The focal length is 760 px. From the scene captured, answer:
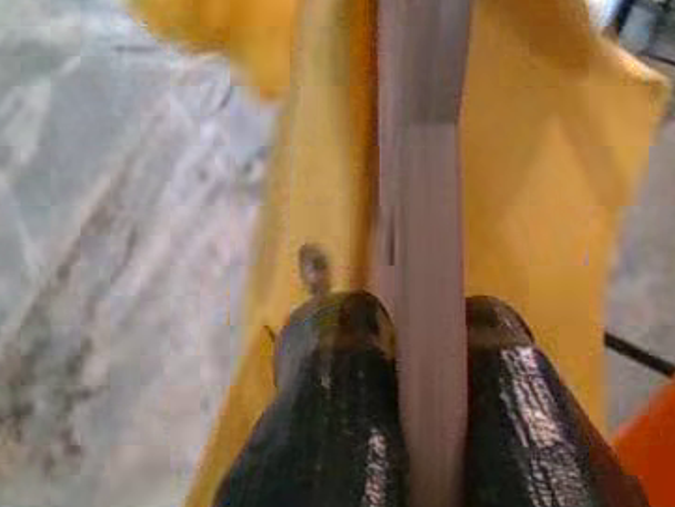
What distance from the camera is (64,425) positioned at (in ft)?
2.780

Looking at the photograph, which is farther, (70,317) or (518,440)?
(70,317)

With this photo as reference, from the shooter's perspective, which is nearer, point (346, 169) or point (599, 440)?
point (599, 440)

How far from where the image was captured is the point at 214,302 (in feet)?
3.197

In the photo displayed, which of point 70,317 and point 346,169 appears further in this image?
point 70,317

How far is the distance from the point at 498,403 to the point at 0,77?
1.304 metres

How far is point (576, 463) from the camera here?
61 millimetres

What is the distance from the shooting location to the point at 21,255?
994 mm

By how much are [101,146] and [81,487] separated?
0.530 metres

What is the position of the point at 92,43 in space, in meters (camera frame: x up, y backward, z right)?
(0.349, -1.296, -0.410)

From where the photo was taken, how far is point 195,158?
3.749 ft

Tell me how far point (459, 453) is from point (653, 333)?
1.017m

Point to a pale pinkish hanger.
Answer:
[436,90]

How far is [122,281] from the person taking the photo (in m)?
0.983

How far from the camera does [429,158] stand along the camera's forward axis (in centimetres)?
7.8

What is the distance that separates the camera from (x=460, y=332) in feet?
0.233

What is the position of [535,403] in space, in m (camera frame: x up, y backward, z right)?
(-0.013, -0.066, 0.017)

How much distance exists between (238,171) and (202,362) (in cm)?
33.3
